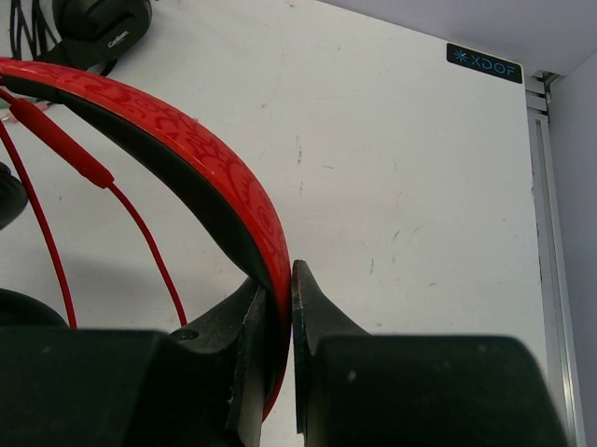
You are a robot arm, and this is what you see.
Between the spot at (105, 236) and the spot at (465, 62), the greater distance from the camera belongs to the spot at (465, 62).
Of the spot at (480, 30) and the spot at (235, 242), the camera is closer to the spot at (235, 242).
The spot at (569, 241) lies at roughly 43.1 centimeters from the camera.
The distance between the lens and the spot at (257, 378) is 9.9 centimeters.
The spot at (480, 30) and the spot at (465, 62) sit about 4.5 centimeters from each other.
Going straight from the spot at (432, 255) to the spot at (105, 236) covers 31.0 centimeters.
The scene depth at the spot at (432, 255) is 37.1 centimeters.
